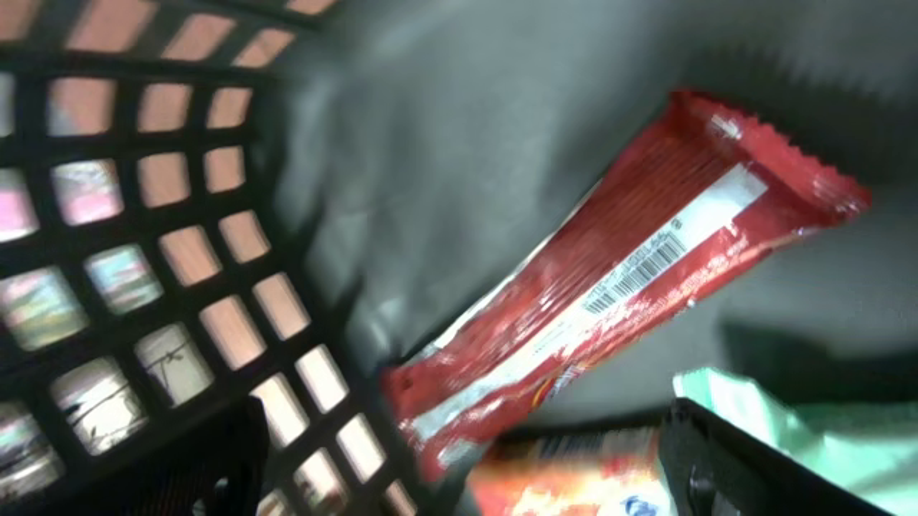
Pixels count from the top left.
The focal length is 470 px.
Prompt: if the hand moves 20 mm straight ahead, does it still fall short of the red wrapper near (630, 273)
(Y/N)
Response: Y.

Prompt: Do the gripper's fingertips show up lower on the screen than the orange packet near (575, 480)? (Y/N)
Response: N.

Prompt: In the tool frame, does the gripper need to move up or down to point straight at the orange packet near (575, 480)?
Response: down

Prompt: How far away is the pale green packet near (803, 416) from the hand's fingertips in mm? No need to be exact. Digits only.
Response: 99

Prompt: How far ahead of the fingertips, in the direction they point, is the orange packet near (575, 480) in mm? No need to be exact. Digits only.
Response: 36

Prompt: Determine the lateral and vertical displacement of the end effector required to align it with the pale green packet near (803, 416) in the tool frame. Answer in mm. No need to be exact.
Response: 94 right / 21 down

